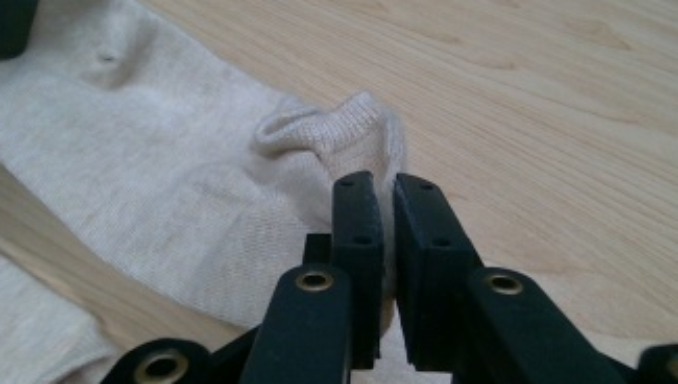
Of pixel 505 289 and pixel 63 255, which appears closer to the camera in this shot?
pixel 505 289

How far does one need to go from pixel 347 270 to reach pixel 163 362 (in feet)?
0.100

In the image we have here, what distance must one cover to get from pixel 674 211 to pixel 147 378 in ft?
0.678

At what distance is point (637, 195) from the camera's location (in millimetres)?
188

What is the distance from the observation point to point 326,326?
0.061 metres

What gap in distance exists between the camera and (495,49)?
0.798 feet

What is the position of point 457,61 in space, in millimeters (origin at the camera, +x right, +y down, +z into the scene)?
(62, -68, 234)

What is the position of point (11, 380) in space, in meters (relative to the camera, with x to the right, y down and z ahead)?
(-0.090, 0.052, 0.125)

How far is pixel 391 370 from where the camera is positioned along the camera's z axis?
13.8cm

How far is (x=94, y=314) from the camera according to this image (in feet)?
0.472

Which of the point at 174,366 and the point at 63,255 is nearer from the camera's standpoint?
the point at 174,366

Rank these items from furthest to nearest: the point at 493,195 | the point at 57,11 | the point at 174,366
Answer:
the point at 493,195 → the point at 57,11 → the point at 174,366

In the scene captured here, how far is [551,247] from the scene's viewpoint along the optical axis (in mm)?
169

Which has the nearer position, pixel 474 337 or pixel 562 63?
pixel 474 337

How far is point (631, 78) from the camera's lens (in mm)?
236

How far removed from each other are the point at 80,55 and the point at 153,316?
0.090m

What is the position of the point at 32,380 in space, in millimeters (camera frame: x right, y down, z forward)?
(-84, 52, 124)

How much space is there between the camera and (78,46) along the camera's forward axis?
15.3 centimetres

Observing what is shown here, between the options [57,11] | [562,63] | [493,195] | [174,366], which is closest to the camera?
[174,366]

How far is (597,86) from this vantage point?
23.0 centimetres

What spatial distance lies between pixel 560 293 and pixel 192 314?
0.411 feet

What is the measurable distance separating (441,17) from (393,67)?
0.188 feet

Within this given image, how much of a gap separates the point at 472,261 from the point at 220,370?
0.137 feet
